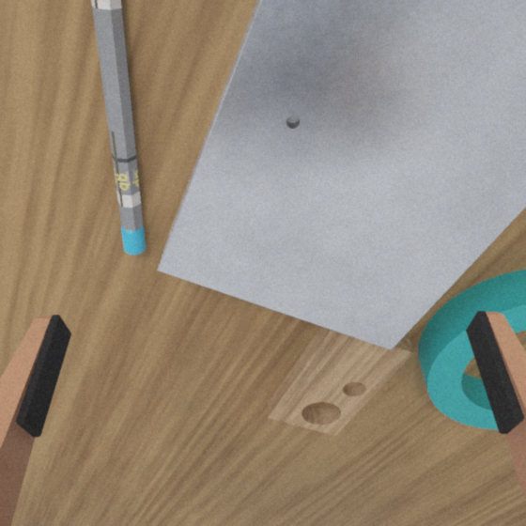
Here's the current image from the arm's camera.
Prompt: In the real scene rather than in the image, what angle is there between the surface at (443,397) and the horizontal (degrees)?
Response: around 0°

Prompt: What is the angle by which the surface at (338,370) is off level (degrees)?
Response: around 0°

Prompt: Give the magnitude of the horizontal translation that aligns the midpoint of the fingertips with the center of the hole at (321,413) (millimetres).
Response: around 186 mm

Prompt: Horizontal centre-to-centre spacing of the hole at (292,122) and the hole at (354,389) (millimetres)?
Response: around 188 mm

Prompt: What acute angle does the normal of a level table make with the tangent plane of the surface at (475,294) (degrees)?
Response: around 0°

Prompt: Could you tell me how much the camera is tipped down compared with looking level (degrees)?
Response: around 51°

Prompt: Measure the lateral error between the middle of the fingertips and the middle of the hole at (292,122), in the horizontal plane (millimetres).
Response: around 27 mm

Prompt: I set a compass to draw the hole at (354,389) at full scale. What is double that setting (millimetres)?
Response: around 15 mm

